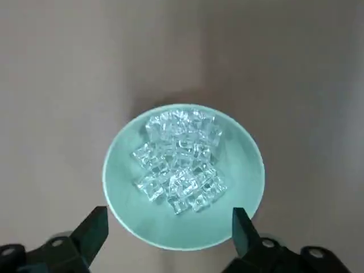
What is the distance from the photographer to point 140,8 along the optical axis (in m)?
0.19

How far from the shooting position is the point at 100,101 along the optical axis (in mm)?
219

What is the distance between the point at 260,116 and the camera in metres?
0.22

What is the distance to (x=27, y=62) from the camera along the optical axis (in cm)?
20.5

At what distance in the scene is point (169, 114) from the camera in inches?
7.99

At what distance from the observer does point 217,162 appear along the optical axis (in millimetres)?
221

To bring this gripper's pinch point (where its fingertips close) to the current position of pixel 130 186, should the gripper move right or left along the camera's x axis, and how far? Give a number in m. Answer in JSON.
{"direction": "left", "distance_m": 0.043}

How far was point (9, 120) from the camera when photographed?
220mm

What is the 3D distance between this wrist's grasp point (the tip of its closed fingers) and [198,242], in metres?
0.07

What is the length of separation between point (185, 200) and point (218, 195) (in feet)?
0.11

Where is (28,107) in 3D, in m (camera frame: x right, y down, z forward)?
(-0.152, -0.032, 0.216)

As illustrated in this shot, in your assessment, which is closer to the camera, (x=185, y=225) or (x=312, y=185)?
(x=185, y=225)

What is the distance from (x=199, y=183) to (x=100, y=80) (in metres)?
0.14

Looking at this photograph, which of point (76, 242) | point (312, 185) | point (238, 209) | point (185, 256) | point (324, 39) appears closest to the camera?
point (76, 242)

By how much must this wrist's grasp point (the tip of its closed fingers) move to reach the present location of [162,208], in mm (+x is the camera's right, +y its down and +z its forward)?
(-12, 20, 71)

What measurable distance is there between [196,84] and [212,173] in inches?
3.53

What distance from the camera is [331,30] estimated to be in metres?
0.20

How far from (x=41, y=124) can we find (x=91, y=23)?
111mm

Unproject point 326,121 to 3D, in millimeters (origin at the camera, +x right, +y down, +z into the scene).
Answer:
(143, -18, 218)

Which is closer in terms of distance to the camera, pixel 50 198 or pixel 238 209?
pixel 238 209

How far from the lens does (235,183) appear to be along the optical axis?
0.697 ft

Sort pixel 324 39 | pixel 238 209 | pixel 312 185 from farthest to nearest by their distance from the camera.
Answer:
pixel 312 185
pixel 324 39
pixel 238 209

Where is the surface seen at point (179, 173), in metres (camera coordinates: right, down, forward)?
(-0.004, 0.033, 0.221)

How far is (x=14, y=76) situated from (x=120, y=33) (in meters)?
0.11

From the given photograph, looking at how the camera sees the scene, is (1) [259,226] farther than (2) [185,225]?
Yes

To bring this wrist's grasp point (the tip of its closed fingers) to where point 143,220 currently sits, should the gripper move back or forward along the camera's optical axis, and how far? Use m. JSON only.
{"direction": "forward", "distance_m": 0.054}

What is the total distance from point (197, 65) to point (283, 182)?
153 millimetres
